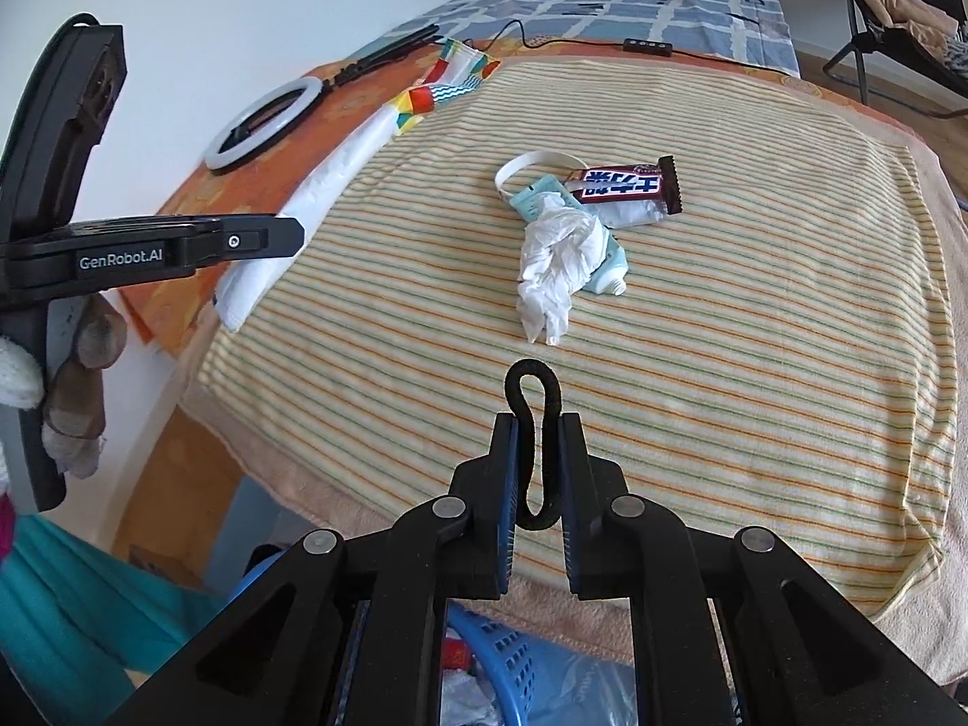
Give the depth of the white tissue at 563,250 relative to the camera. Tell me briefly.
Along the camera's viewing axis, the white tissue at 563,250 is 9.1 inches out.
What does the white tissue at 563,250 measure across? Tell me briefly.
The physical width of the white tissue at 563,250 comes out to 1.5 inches.
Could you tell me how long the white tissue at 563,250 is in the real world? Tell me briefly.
The longest side of the white tissue at 563,250 is approximately 3.0 inches.
